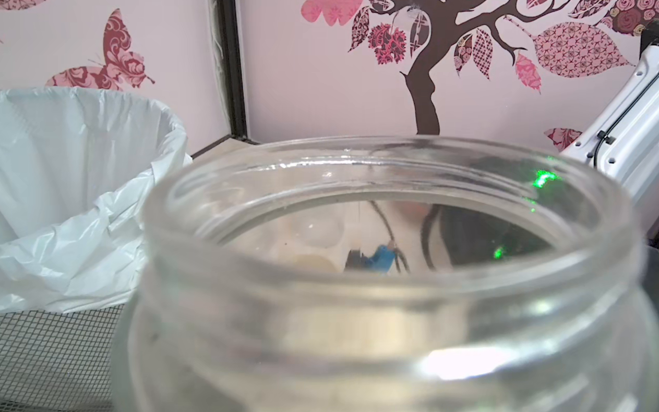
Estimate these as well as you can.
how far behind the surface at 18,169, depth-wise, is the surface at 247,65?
approx. 51.4 cm

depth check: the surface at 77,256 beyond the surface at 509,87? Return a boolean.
false

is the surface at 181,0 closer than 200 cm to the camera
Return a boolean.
true

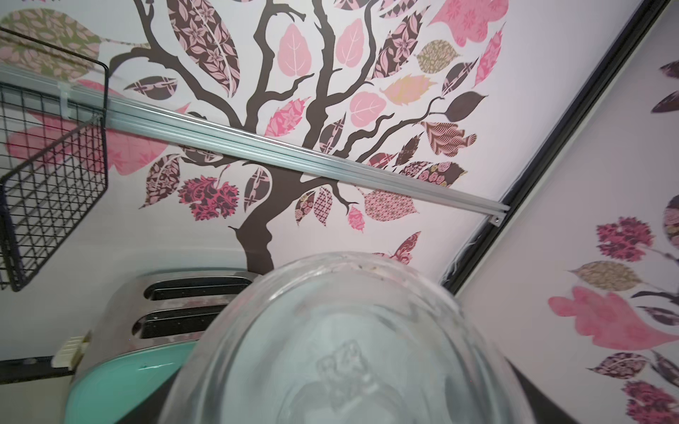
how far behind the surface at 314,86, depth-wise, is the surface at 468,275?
approx. 40.1 cm

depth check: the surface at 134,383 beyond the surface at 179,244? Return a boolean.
false

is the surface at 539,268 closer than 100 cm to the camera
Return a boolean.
true

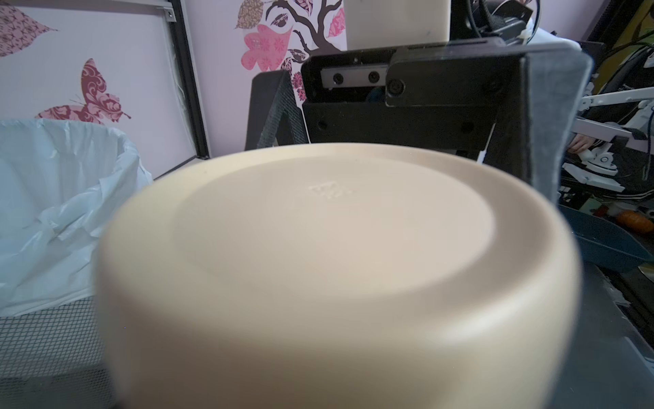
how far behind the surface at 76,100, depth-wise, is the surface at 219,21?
approx. 13.7 cm

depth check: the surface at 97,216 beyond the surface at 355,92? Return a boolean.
true

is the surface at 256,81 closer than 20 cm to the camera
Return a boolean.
true

